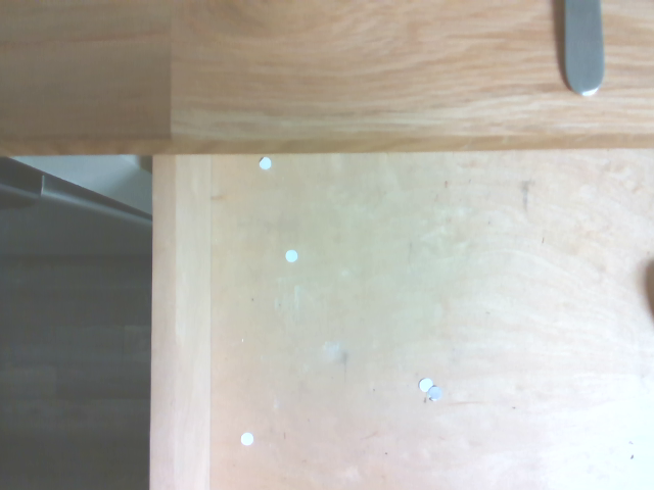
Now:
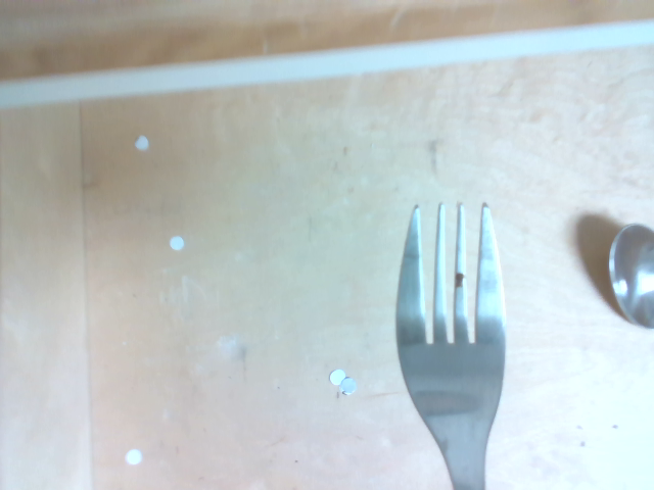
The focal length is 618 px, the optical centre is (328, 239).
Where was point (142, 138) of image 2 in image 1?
[266, 159]
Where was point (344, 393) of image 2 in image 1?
[431, 399]
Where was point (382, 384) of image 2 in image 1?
[465, 393]
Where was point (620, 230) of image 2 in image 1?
out of view
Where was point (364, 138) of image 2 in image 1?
[464, 174]
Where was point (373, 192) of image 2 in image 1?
[469, 224]
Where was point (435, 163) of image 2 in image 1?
[526, 203]
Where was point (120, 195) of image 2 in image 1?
[243, 209]
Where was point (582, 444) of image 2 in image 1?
[632, 457]
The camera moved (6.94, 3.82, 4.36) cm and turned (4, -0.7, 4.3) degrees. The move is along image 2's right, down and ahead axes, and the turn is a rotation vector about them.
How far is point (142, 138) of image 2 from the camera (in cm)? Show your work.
In image 1: (266, 159)
Lens distortion: small
With the camera's turn undone = (266, 159) rotated by (-4, 0.7, -4.3) degrees = (270, 207)
Disparity in x = 270 - 142 = 128 px
Pixels from centre = 270 - 328 = -58 px
Depth = (focal length · move right - pixels from centre · move ahead) / disparity = (618 · 6.94 - (-58) · 4.36) / 128 = (4288.92 - (-252.88)) / 128 = 4541.8 / 128 = 35.5 cm
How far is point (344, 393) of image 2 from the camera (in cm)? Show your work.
In image 1: (431, 399)
Lens distortion: small
With the camera's turn undone = (431, 399) rotated by (-4, 0.7, -4.3) degrees = (455, 438)
Disparity in x = 455 - 344 = 111 px
Pixels from centre = 455 - 328 = 127 px
Depth = (focal length · move right - pixels from centre · move ahead) / disparity = (618 · 6.94 - 127 · 4.36) / 111 = (4288.92 - 553.72) / 111 = 3735.2 / 111 = 33.7 cm
